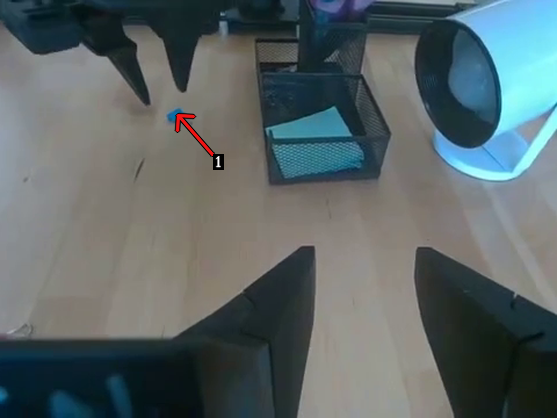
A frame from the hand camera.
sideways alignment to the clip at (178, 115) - left: 17 cm
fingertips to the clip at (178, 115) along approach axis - 30 cm
